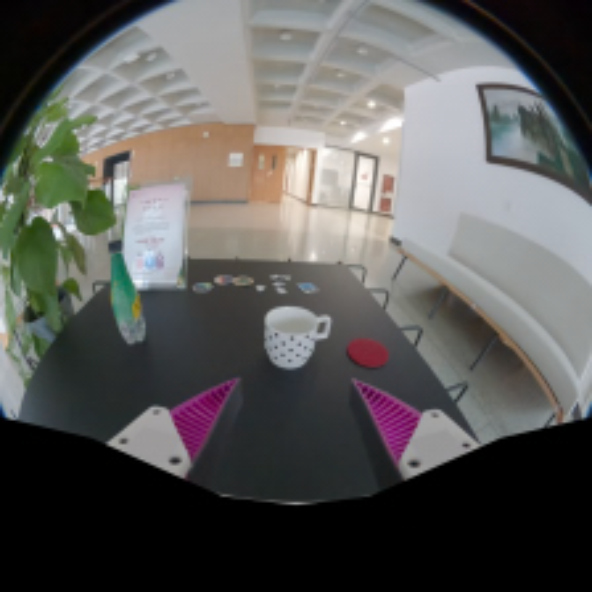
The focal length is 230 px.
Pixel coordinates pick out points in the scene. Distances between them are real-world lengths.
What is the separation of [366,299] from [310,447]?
49.7cm

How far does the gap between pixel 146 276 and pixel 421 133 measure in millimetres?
3676

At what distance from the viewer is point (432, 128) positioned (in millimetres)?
2064

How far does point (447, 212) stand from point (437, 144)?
100.5 centimetres

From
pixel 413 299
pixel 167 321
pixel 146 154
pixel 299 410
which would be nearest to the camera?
pixel 299 410

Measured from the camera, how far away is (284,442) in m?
0.261

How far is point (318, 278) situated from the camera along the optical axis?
77.6cm

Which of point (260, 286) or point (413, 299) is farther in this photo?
point (413, 299)

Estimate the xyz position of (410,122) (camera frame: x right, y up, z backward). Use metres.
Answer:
(1.809, 2.722, -2.495)

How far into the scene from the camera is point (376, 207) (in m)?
7.585

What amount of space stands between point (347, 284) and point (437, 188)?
2.594m

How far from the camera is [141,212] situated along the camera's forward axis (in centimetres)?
54.9

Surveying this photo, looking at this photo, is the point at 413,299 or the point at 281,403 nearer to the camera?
the point at 281,403

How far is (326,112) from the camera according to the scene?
4924mm

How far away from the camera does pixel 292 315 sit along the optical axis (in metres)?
0.434

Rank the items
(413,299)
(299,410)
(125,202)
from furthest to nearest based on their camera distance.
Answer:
1. (413,299)
2. (125,202)
3. (299,410)

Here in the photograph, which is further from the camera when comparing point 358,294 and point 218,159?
point 218,159

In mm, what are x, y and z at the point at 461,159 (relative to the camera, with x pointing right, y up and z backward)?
(1881, 1546, -1741)

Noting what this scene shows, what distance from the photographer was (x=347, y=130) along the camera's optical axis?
6.202 m

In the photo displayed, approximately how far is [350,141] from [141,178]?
23.801 feet

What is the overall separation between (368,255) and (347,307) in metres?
2.331

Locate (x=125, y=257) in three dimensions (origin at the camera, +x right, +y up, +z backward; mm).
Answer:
(-526, 116, -559)

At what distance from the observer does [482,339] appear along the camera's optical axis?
3.874 ft
